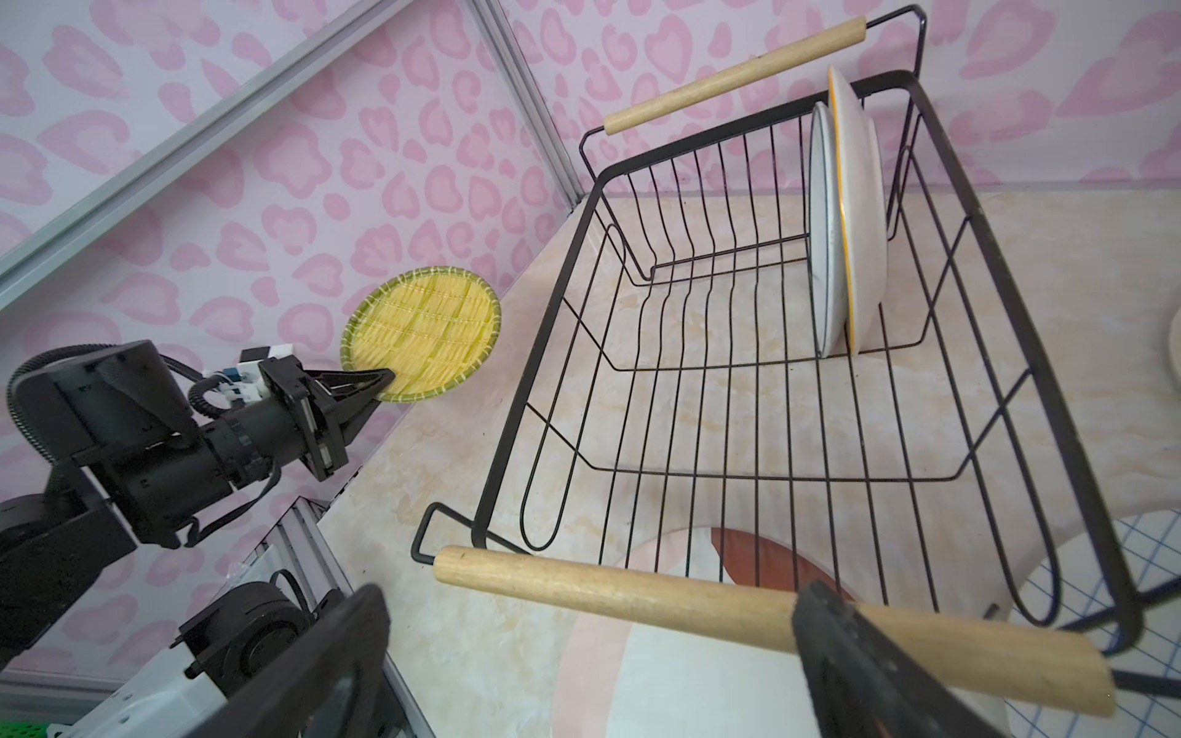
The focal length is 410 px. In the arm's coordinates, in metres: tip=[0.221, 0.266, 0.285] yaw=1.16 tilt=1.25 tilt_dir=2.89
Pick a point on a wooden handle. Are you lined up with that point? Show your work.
Wooden handle: pixel (1031, 665)
Where the gripper would land if lowered straight down: (763, 717)
Offset right in the image ≈ 0.097 m
Offset up in the image ≈ -0.007 m (as if seen from straight overhead; perspective puts the point's pixel above the landing spot)
Image right, in the arm's axes = (cos(yaw), sin(yaw)) = (cos(1.16), sin(1.16)) = (0.399, 0.917)
Image up, in the arm's axes = (-sin(yaw), cos(yaw)) = (-0.917, 0.399)
Move = offset right * image right + offset up * image up = 0.097 * (0.399, 0.917) + (-0.007) * (-0.917, 0.399) = (0.045, 0.086) m
New position = tip + move = (0.221, 0.266) + (0.045, 0.086) = (0.266, 0.352) m
Distance to move = sqrt(0.045^2 + 0.086^2) = 0.097 m
Lined up (within 0.02 m)? 0.097 >= 0.02, so no
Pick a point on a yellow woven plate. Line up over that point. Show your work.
Yellow woven plate: pixel (424, 329)
Where the gripper would land if lowered straight down: (763, 717)
Offset right in the image ≈ -0.262 m
Offset up in the image ≈ 0.339 m
Image right, in the arm's axes = (cos(yaw), sin(yaw)) = (cos(1.16), sin(1.16)) = (0.399, 0.917)
Image up, in the arm's axes = (-sin(yaw), cos(yaw)) = (-0.917, 0.399)
Move = offset right * image right + offset up * image up = -0.262 * (0.399, 0.917) + 0.339 * (-0.917, 0.399) = (-0.415, -0.105) m
New position = tip + move = (0.221, 0.266) + (-0.415, -0.105) = (-0.194, 0.161) m
Distance to move = sqrt((-0.415)^2 + (-0.105)^2) = 0.428 m
Lined up before the move (within 0.02 m)? 0.428 >= 0.02, so no
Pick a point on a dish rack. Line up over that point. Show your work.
Dish rack: pixel (900, 459)
Where the gripper would land if lowered straight down: (763, 717)
Offset right in the image ≈ 0.149 m
Offset up in the image ≈ 0.147 m
Image right, in the arm's axes = (cos(yaw), sin(yaw)) = (cos(1.16), sin(1.16)) = (0.399, 0.917)
Image up, in the arm's axes = (-sin(yaw), cos(yaw)) = (-0.917, 0.399)
Move = offset right * image right + offset up * image up = 0.149 * (0.399, 0.917) + 0.147 * (-0.917, 0.399) = (-0.075, 0.195) m
New position = tip + move = (0.221, 0.266) + (-0.075, 0.195) = (0.146, 0.461) m
Distance to move = sqrt((-0.075)^2 + 0.195^2) = 0.209 m
Lined up before the move (within 0.02 m)? 0.209 >= 0.02, so no
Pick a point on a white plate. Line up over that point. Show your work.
White plate: pixel (858, 170)
Where the gripper would land if lowered straight down: (763, 717)
Offset right in the image ≈ 0.158 m
Offset up in the image ≈ 0.245 m
Image right, in the arm's axes = (cos(yaw), sin(yaw)) = (cos(1.16), sin(1.16)) = (0.399, 0.917)
Image up, in the arm's axes = (-sin(yaw), cos(yaw)) = (-0.917, 0.399)
Move = offset right * image right + offset up * image up = 0.158 * (0.399, 0.917) + 0.245 * (-0.917, 0.399) = (-0.162, 0.243) m
New position = tip + move = (0.221, 0.266) + (-0.162, 0.243) = (0.059, 0.509) m
Distance to move = sqrt((-0.162)^2 + 0.243^2) = 0.292 m
Lined up before the move (within 0.02 m)? 0.292 >= 0.02, so no
